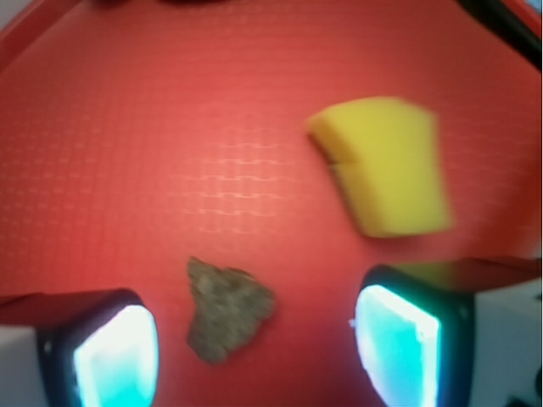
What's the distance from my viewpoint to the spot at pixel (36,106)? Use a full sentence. The distance from the camera to the spot at pixel (36,106) is 155 mm.
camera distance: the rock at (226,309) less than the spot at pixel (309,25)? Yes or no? yes
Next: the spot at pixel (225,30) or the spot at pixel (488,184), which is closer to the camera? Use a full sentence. Between the spot at pixel (225,30) and the spot at pixel (488,184), the one more in the foreground is the spot at pixel (488,184).
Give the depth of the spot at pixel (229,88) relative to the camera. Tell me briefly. The depth of the spot at pixel (229,88) is 146 mm.
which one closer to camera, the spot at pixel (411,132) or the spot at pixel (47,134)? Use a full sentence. Of the spot at pixel (411,132) and the spot at pixel (47,134), nearest the camera position is the spot at pixel (411,132).
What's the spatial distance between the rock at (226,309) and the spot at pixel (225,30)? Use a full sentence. The segment joining the rock at (226,309) and the spot at pixel (225,30) has a length of 146 mm.
